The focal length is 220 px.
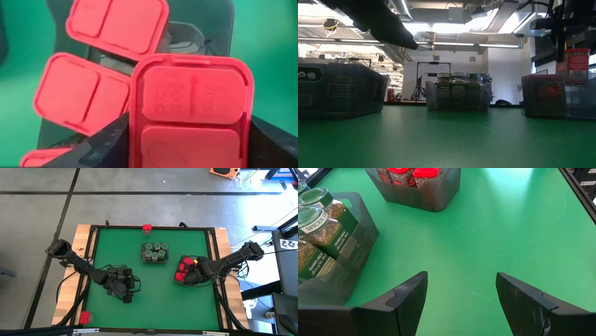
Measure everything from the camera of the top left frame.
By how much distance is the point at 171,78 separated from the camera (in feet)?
0.277

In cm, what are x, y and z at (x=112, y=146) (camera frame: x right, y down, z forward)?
(-1.1, 1.9, 6.8)

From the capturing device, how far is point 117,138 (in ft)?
0.242

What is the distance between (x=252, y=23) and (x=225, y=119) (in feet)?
0.619

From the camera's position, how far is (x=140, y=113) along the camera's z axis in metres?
0.087

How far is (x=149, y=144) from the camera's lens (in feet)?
0.276

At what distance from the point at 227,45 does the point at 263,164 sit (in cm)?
17.0

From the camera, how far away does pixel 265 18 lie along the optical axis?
0.231 meters

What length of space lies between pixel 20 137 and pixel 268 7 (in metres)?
0.305

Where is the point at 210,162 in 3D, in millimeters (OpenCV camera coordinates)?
(23, 30, 83)

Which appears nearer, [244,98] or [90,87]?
[244,98]

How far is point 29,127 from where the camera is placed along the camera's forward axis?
0.827 feet

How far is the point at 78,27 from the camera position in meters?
0.159

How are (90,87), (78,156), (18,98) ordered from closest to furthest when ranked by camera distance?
(78,156) < (90,87) < (18,98)

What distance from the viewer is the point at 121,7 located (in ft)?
0.517

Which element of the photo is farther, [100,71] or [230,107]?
[100,71]

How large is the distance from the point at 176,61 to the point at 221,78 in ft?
0.060

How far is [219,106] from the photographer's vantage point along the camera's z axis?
0.272 feet

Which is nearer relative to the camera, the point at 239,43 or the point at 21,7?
the point at 239,43

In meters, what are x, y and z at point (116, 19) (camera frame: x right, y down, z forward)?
(-0.022, -0.045, 0.157)

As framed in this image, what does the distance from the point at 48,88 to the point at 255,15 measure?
0.214 m

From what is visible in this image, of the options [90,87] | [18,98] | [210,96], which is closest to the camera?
[210,96]

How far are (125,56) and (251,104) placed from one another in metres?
0.098
